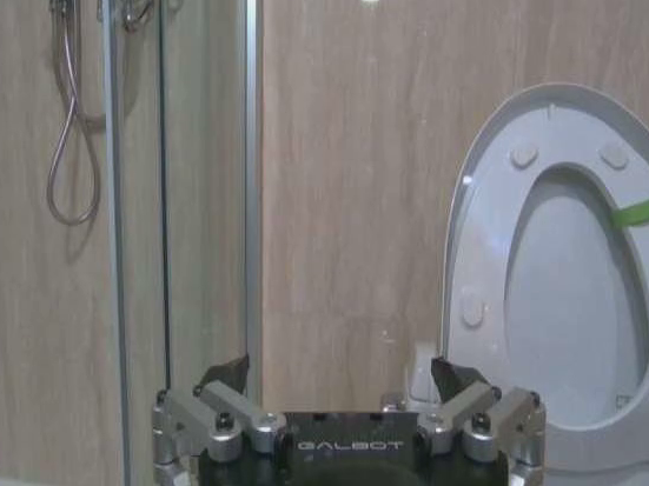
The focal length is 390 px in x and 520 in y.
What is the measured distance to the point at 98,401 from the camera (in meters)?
1.074

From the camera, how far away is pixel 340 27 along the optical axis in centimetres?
93.7

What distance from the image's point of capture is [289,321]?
1.021 meters

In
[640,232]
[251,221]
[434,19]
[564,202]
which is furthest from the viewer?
[251,221]

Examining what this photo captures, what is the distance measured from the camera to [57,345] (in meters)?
1.077

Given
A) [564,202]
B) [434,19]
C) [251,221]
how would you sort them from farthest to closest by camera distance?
[251,221], [434,19], [564,202]

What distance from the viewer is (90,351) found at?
1067 mm

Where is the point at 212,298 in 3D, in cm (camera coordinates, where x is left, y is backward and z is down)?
(23.7, -80.5, 8.8)

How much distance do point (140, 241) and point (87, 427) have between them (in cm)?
78.8

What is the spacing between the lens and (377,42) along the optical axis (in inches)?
36.46

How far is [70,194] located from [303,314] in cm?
68.9

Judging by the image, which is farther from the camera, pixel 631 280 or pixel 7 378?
pixel 7 378

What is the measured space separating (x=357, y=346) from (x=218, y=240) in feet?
1.318

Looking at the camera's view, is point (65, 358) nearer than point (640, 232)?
No

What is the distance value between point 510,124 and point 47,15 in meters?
1.168

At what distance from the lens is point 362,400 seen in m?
0.982

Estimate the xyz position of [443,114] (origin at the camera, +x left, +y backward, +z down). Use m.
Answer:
(-0.284, -0.915, -0.231)

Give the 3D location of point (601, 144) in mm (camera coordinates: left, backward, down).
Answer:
(-451, -616, -121)

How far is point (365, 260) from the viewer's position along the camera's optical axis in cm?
97.0

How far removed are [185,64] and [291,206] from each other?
15.56 inches

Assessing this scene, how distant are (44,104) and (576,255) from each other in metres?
1.297

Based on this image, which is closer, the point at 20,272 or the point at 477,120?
the point at 477,120

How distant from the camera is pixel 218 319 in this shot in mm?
841
